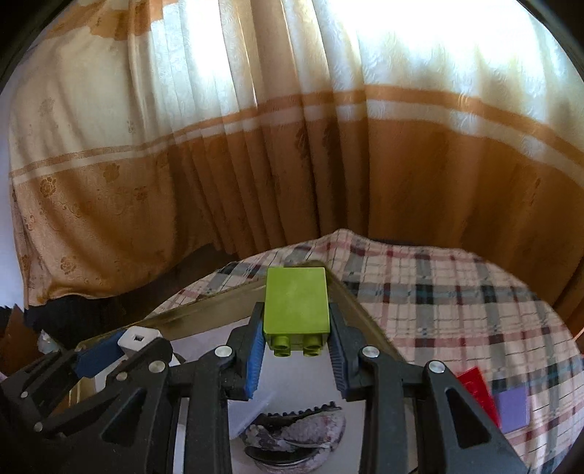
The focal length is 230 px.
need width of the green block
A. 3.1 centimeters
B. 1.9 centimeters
A.
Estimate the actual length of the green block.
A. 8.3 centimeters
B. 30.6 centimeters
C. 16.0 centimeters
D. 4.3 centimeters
D.
